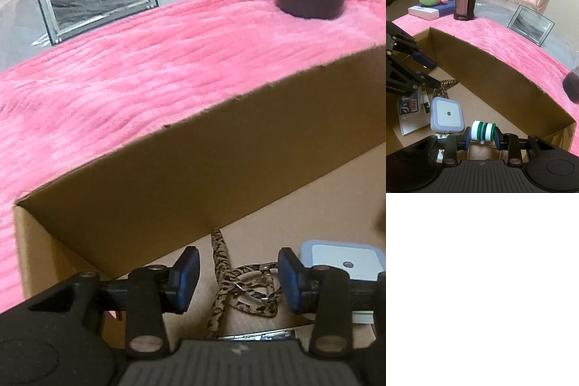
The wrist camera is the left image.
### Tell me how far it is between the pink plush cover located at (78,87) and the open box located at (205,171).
276 millimeters

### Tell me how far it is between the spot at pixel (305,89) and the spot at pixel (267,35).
287 millimeters

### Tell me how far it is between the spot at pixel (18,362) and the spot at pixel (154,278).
58 millimeters

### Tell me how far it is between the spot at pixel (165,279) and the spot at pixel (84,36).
499 millimeters

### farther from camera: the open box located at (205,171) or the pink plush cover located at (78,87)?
The pink plush cover

